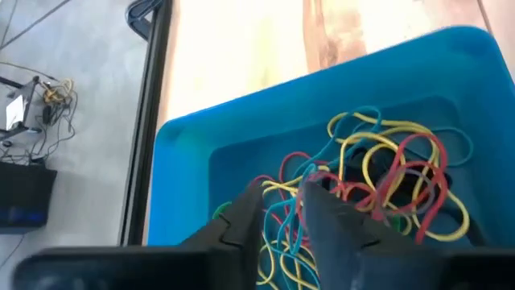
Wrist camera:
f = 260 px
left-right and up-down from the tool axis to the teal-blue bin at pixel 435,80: 12 cm right, 4 cm up
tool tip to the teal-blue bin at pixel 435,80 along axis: 10 cm
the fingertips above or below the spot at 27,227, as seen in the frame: above
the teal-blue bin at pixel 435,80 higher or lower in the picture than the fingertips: higher
